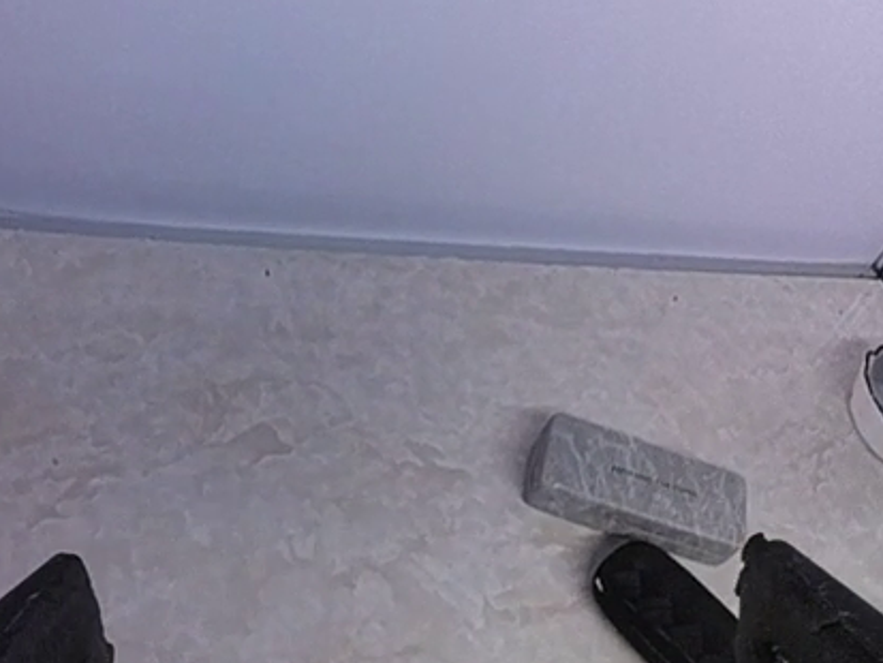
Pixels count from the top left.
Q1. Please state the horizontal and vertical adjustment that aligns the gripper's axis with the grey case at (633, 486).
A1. It's 151 mm to the right and 281 mm down.

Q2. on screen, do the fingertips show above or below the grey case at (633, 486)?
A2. The fingertips appear below the grey case at (633, 486) in the frame.

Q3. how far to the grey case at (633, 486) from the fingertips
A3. About 429 mm straight-line.

